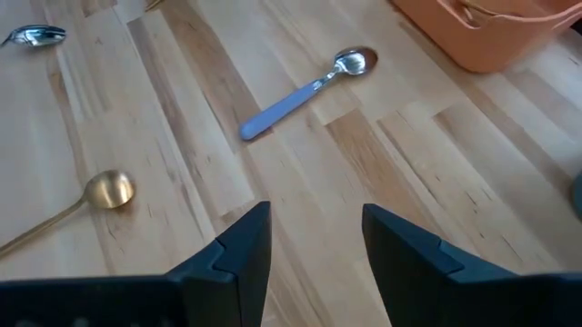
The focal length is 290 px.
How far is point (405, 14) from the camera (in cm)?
32.4
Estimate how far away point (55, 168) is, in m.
0.286
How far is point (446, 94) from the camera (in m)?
0.282
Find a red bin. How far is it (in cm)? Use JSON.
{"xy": [492, 33], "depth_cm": 23.3}
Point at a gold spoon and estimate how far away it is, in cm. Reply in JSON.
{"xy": [107, 192], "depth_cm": 26.8}
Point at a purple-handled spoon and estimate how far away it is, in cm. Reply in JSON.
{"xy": [300, 95], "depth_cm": 28.8}
